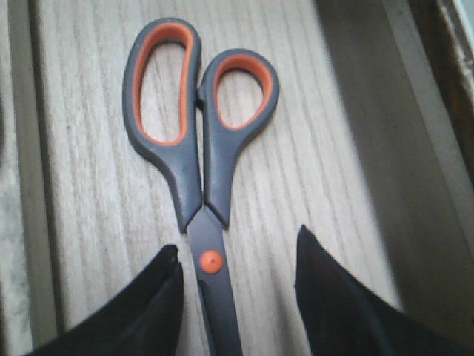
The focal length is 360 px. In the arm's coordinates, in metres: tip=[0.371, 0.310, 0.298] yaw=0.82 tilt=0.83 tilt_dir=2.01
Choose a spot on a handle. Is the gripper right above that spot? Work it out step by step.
Handle: at (175, 157)
Going straight down, the gripper lands at: (200, 284)
Error right in the image ≈ -0.016 m
Error up in the image ≈ 0.056 m
Image right, in the arm's axes = (cos(yaw), sin(yaw)) = (cos(0.82), sin(0.82)) = (0.682, 0.731)
Image up, in the arm's axes = (-sin(yaw), cos(yaw)) = (-0.731, 0.682)
Move = error right × image right + error up × image up = -0.016 × (0.682, 0.731) + 0.056 × (-0.731, 0.682) = (-0.052, 0.026) m
Target = tip + move = (0.371, 0.310) + (-0.052, 0.026) = (0.319, 0.336) m
Distance to move = √((-0.052)² + 0.026²) = 0.058 m
Lined up (within 0.02 m)? 0.058 ≥ 0.02, so no
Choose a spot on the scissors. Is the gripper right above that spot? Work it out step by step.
Scissors: at (203, 211)
Going straight down, the gripper lands at: (200, 284)
Error right in the image ≈ -0.001 m
Error up in the image ≈ 0.032 m
Image right, in the arm's axes = (cos(yaw), sin(yaw)) = (cos(0.82), sin(0.82)) = (0.682, 0.731)
Image up, in the arm's axes = (-sin(yaw), cos(yaw)) = (-0.731, 0.682)
Move = error right × image right + error up × image up = -0.001 × (0.682, 0.731) + 0.032 × (-0.731, 0.682) = (-0.024, 0.021) m
Target = tip + move = (0.371, 0.310) + (-0.024, 0.021) = (0.347, 0.331) m
Distance to move = √((-0.024)² + 0.021²) = 0.032 m
Lined up (within 0.02 m)? 0.032 ≥ 0.02, so no
